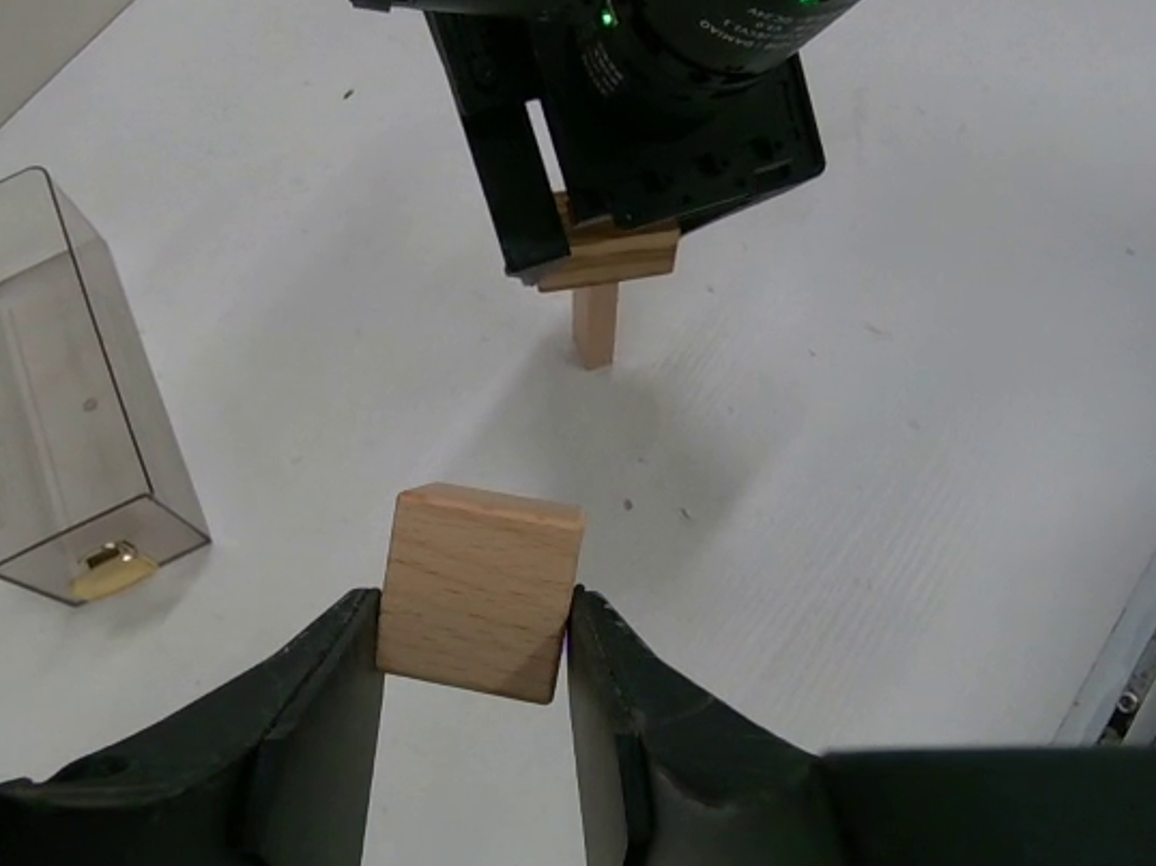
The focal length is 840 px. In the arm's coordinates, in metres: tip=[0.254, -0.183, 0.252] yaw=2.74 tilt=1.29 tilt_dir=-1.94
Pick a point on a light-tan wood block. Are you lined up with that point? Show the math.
Light-tan wood block: at (596, 301)
Spot straight below the gripper: (471, 608)
Error right in the picture ~ 0.026 m
Error up in the picture ~ 0.196 m
Picture right, in the arm's axes = (cos(yaw), sin(yaw)) = (cos(2.74), sin(2.74)) = (-0.920, 0.391)
Picture up, in the arm's axes = (-sin(yaw), cos(yaw)) = (-0.391, -0.920)
Move = error right * picture right + error up * picture up = 0.026 * (-0.920, 0.391) + 0.196 * (-0.391, -0.920) = (-0.101, -0.170) m
Goal = tip + move = (0.254, -0.183) + (-0.101, -0.170) = (0.153, -0.353) m
Distance to move = sqrt((-0.101)**2 + (-0.170)**2) = 0.198 m
Lined up (within 0.02 m)? 0.198 >= 0.02, so no
